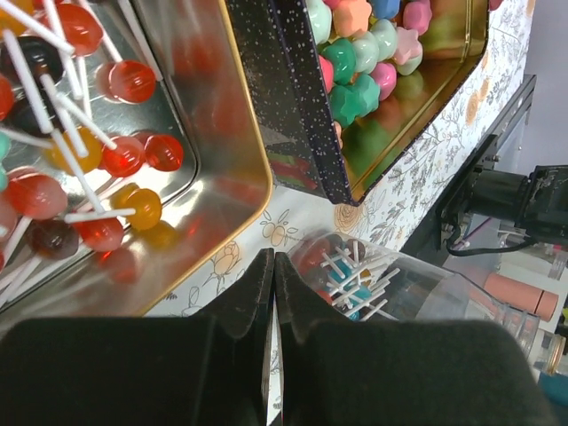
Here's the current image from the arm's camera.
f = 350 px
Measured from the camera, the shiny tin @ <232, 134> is 123 mm away.
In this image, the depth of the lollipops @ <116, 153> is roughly 117 mm.
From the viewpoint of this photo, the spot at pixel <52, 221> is 112 mm away.
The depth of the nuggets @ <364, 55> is 197 mm.
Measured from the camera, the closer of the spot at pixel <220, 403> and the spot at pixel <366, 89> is the spot at pixel <220, 403>.
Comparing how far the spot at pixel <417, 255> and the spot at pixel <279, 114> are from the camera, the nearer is the spot at pixel <279, 114>.
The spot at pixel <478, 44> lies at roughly 227 mm from the camera.
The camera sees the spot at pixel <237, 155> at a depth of 129 mm.
